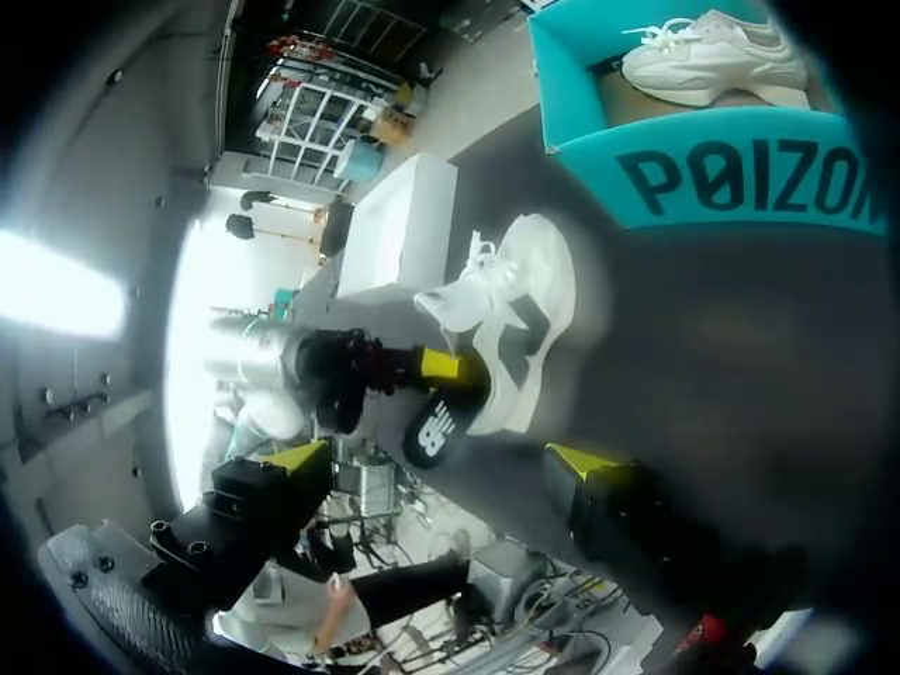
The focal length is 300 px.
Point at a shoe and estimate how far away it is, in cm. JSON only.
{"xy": [513, 291], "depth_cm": 31.8}
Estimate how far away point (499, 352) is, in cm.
31.4
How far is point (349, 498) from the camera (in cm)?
205.1
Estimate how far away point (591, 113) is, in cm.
24.8
